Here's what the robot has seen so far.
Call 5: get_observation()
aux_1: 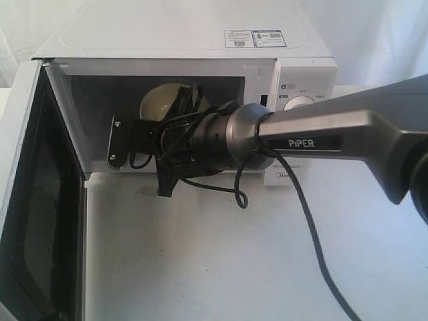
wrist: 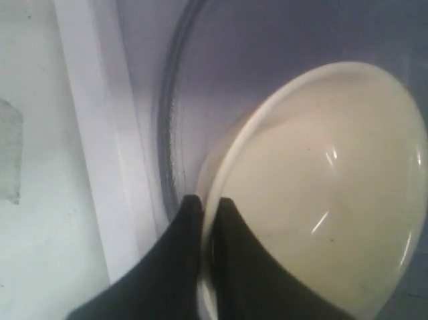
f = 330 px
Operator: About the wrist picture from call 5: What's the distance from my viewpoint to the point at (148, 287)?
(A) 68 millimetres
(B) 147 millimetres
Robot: A
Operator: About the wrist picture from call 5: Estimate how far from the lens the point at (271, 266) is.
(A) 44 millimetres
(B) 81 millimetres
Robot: B
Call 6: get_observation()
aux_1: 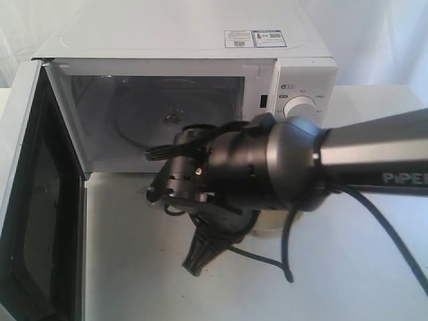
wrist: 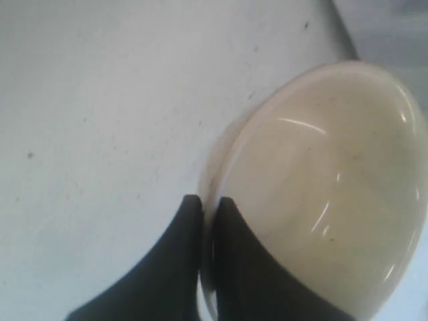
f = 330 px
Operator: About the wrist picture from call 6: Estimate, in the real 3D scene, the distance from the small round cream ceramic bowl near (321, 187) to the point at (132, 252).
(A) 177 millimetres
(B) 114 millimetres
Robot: B
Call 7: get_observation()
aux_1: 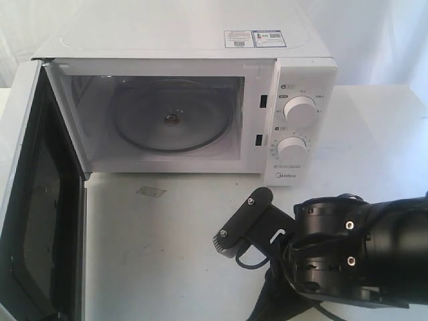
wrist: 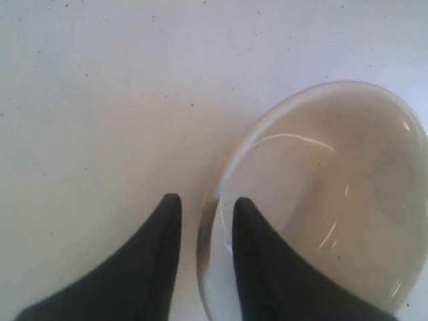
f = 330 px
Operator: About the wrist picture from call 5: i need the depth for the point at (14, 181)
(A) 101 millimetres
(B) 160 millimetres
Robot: B
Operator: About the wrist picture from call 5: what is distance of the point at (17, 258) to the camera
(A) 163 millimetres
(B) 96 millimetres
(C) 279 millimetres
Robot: A
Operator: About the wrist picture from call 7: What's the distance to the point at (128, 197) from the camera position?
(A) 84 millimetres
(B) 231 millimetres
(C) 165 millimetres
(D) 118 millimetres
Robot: C
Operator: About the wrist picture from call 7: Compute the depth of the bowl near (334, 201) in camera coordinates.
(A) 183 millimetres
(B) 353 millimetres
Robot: A
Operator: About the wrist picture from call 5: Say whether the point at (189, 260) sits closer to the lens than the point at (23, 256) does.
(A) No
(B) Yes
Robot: B
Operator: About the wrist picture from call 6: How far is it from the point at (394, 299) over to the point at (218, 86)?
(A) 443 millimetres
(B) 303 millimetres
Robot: B
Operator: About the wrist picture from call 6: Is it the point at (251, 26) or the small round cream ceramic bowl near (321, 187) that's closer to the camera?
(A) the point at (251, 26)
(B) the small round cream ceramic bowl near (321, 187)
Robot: B
